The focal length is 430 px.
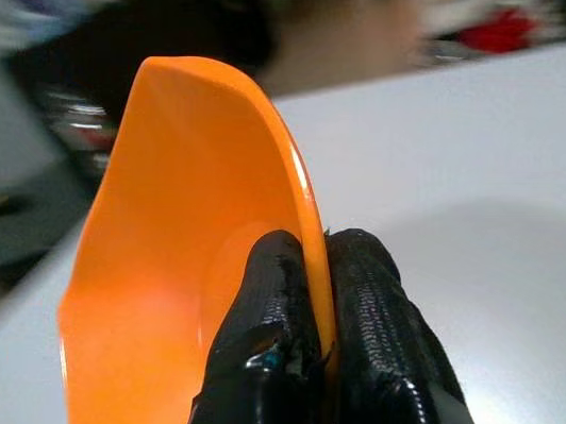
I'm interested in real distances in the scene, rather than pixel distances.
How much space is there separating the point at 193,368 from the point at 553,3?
3.472 ft

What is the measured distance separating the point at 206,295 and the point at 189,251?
0.02m

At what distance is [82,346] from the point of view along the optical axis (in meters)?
0.20

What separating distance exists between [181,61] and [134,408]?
5.84 inches

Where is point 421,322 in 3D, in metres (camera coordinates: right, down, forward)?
(0.026, 0.020, 0.079)

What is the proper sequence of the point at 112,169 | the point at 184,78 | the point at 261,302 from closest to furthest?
the point at 261,302, the point at 184,78, the point at 112,169

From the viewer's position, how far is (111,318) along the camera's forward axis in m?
0.20

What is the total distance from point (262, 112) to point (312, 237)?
0.112ft

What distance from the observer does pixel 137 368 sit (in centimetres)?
19.5

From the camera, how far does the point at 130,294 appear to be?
0.20m

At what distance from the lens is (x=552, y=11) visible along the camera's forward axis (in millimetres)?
908

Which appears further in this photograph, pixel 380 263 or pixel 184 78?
pixel 184 78

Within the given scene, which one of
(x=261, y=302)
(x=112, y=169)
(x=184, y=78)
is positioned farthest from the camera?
(x=112, y=169)

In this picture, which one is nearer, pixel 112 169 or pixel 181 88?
pixel 181 88

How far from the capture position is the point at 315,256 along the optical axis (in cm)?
7.5

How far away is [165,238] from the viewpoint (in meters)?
0.20

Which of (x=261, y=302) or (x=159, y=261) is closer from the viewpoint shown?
(x=261, y=302)

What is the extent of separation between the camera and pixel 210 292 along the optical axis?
0.640ft

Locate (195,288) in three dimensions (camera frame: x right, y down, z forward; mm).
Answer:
(-41, 36, 200)

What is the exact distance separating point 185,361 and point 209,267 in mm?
44

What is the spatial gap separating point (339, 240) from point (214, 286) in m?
0.12

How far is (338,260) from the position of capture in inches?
3.02

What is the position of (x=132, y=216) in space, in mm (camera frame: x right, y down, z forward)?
(-68, 2, 194)
